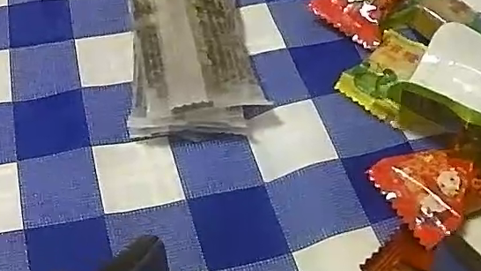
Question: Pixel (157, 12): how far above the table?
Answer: 0.018 meters

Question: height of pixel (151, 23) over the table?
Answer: 0.018 meters

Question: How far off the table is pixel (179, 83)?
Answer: 0.016 meters

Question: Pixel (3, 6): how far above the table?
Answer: 0.000 meters

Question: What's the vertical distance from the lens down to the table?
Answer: 0.186 meters

